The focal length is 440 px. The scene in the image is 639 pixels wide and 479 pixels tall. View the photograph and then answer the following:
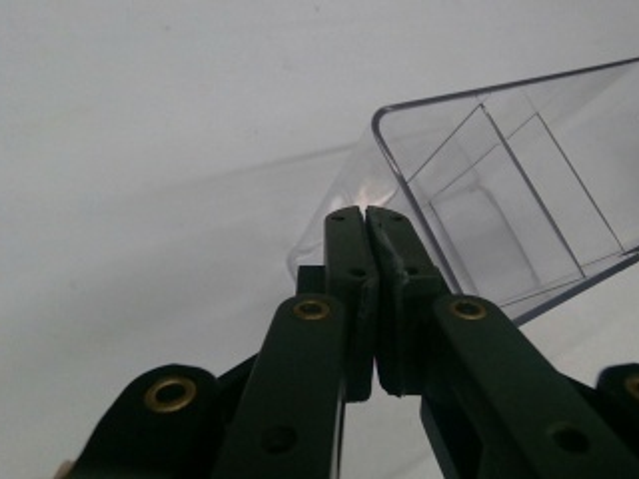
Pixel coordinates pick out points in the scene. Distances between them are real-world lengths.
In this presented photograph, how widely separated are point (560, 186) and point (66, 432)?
0.281 meters

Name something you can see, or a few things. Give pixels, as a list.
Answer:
- clear plastic organizer (550, 180)

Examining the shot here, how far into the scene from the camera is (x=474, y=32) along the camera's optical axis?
0.962 ft

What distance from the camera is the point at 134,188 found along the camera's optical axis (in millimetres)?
189

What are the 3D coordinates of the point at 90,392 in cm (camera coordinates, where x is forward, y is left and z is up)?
(15.8, 8.2, -5.5)

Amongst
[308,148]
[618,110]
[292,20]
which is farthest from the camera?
[618,110]

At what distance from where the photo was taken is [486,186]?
24.6 centimetres

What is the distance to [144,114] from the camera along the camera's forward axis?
0.666ft

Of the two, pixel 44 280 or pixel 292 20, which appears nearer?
pixel 44 280

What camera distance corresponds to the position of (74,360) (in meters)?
0.160

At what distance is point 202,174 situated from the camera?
20.0 centimetres

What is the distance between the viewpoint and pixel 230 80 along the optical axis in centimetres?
22.2

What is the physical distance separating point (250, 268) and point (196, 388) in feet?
0.428

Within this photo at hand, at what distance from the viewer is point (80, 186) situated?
183 millimetres

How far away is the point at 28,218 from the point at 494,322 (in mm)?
178

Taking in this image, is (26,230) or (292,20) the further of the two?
(292,20)

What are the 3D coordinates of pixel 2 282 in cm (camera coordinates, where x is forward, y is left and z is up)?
(16.3, 11.7, -1.6)

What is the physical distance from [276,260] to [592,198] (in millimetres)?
209
